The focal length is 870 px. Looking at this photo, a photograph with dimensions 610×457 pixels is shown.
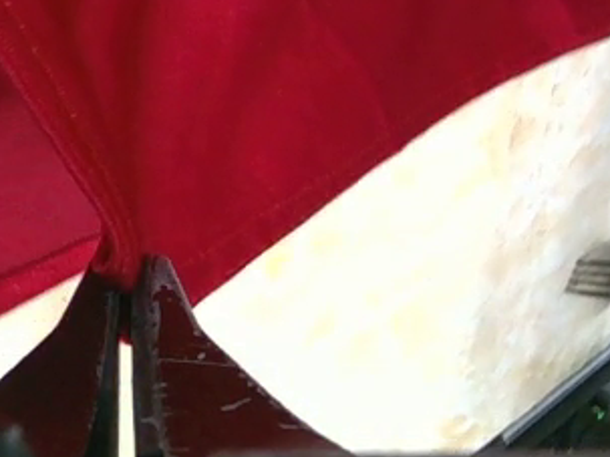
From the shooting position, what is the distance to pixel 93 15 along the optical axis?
187 millimetres

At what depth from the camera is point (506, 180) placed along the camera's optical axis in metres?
0.382

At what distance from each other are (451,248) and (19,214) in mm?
217

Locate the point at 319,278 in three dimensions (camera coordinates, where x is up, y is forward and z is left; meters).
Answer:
(-0.017, 0.309, -0.003)

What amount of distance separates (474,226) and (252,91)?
168 millimetres

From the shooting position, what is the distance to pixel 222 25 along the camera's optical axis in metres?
0.219

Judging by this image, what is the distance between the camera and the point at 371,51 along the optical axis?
0.875 feet

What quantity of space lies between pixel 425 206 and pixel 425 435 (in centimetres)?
14.8

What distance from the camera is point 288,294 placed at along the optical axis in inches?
11.80

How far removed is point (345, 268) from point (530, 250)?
14.7 cm

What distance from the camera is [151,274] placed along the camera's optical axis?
13.2cm

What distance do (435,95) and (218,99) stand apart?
98 millimetres

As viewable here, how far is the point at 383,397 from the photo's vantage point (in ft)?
1.279

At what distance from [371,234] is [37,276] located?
14.4 centimetres

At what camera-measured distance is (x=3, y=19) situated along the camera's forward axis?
167mm

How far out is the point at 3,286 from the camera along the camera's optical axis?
201 millimetres

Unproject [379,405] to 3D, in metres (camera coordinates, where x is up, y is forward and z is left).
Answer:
(-0.075, 0.390, -0.029)

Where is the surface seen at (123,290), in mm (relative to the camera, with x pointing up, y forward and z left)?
(-9, 123, 26)
